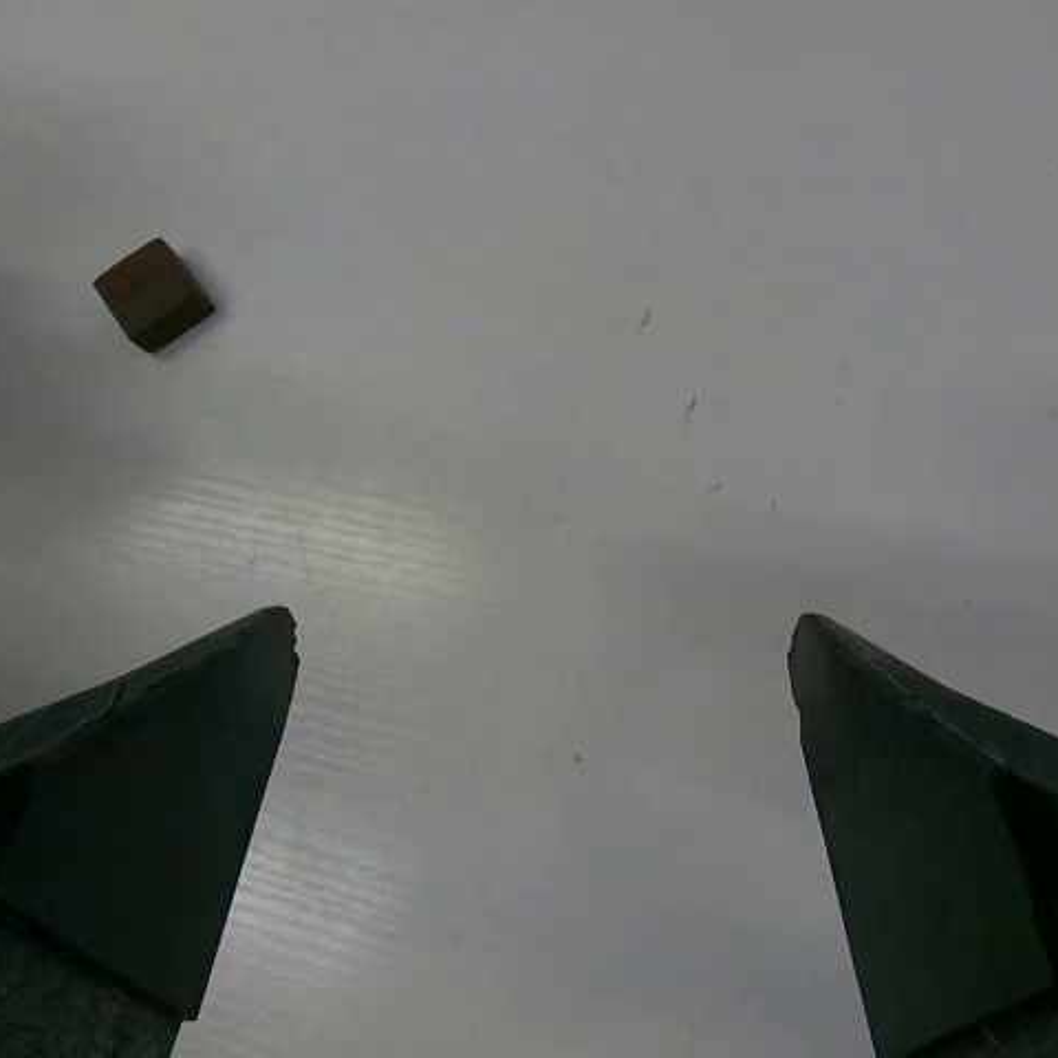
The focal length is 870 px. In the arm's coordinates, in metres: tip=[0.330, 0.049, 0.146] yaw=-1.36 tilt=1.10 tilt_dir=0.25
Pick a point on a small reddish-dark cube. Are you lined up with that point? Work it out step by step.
Small reddish-dark cube: pixel (153, 296)
Spot straight below the gripper: (591, 675)
Offset right in the image: about -0.151 m
Offset up in the image: about 0.130 m
Image right, in the arm's axes = (cos(yaw), sin(yaw)) = (cos(-1.36), sin(-1.36)) = (0.209, -0.978)
Image up, in the arm's axes = (-sin(yaw), cos(yaw)) = (0.978, 0.209)
Move = offset right * image right + offset up * image up = -0.151 * (0.209, -0.978) + 0.130 * (0.978, 0.209) = (0.096, 0.175) m
Target = tip + move = (0.330, 0.049) + (0.096, 0.175) = (0.426, 0.224) m
Length of the move = sqrt(0.096^2 + 0.175^2) = 0.200 m
Lined up (within 0.02 m)? 0.200 >= 0.02, so no
